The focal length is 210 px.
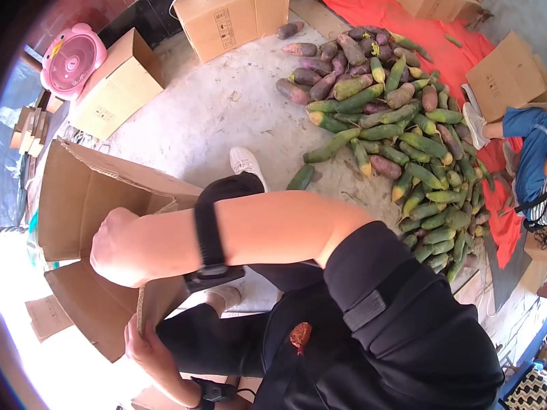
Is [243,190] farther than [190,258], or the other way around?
[243,190]

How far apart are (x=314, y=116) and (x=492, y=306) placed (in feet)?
5.027

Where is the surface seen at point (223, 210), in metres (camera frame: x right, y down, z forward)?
(-0.041, 0.005, 0.171)

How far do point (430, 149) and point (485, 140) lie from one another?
45.4 centimetres

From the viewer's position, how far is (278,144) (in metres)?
0.785

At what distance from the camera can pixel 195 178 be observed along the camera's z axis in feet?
2.697

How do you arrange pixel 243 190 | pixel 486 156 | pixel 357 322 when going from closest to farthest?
1. pixel 357 322
2. pixel 243 190
3. pixel 486 156

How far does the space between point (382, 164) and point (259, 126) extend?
0.496m

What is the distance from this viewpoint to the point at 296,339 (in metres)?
0.239

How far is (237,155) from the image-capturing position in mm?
745

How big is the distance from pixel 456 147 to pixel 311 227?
83.7cm

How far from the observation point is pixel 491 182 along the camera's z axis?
2.134 ft

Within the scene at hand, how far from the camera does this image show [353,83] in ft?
2.148

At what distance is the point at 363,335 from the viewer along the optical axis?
0.132 metres

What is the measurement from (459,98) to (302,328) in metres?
1.287

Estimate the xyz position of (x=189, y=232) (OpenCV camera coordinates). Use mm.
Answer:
(-66, 21, 154)

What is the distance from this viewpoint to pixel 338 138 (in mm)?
696

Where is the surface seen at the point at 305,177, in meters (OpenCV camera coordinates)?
(0.109, -0.096, 0.723)

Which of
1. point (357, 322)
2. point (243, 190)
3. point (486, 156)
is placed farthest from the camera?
point (486, 156)

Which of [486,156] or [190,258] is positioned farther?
[486,156]

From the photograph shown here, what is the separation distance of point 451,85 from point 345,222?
125.5 centimetres

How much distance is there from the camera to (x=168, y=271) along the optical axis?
149mm

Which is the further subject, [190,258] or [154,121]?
[154,121]
